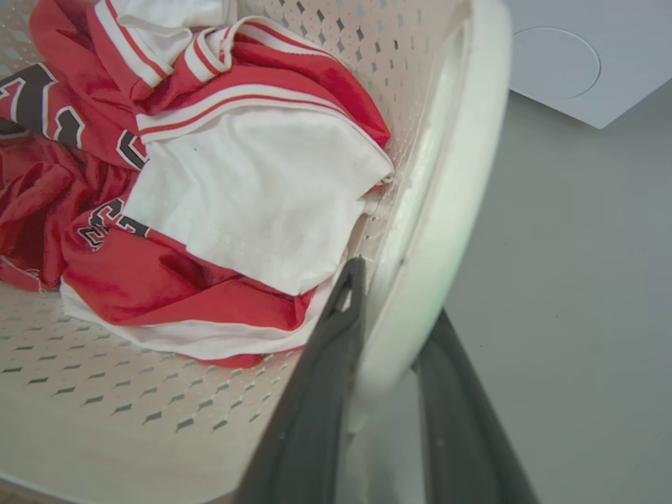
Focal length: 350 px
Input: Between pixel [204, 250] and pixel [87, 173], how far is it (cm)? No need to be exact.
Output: About 11 centimeters.
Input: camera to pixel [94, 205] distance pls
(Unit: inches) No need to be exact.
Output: About 10 inches.
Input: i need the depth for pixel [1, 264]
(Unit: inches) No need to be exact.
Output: About 10 inches.
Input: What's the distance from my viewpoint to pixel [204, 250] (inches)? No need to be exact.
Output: About 9 inches.
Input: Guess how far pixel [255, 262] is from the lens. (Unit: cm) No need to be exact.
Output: About 22 centimeters.
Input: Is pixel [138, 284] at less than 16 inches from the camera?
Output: Yep.
